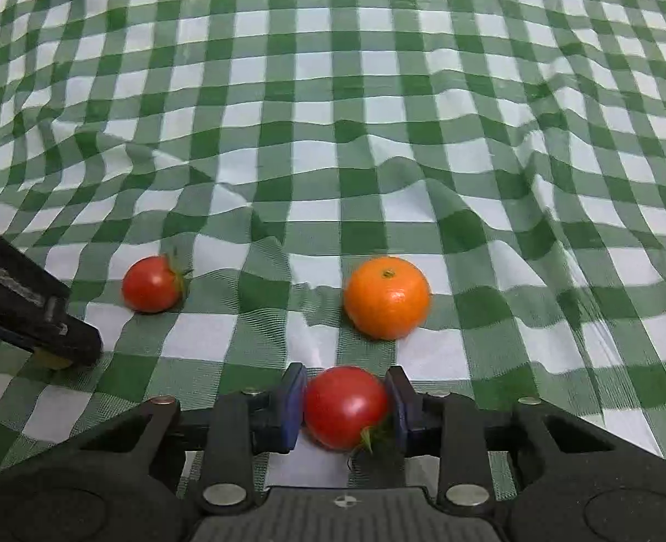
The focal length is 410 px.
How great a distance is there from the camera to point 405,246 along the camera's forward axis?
238mm

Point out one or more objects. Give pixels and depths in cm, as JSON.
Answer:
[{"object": "red stemmed tomato", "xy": [345, 407], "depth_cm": 11.9}]

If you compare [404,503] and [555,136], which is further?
[555,136]

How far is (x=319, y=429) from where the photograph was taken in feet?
0.400

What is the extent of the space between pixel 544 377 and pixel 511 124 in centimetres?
23.5

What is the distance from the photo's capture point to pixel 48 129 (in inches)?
12.63

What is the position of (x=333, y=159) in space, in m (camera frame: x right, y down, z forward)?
(0.000, -0.082, 0.295)

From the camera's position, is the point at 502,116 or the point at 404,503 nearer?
the point at 404,503

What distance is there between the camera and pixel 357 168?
287 mm

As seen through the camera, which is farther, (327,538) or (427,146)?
(427,146)

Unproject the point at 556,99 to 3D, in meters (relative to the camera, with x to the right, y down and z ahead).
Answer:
(0.191, -0.149, 0.296)

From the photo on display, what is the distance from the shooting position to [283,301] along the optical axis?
20.1 cm

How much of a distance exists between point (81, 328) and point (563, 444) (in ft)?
0.586

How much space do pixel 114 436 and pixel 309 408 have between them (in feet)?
0.212

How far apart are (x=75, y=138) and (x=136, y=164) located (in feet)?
0.278

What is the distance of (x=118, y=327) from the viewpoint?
19.2 cm

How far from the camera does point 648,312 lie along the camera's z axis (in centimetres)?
18.1

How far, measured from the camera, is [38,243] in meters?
0.253
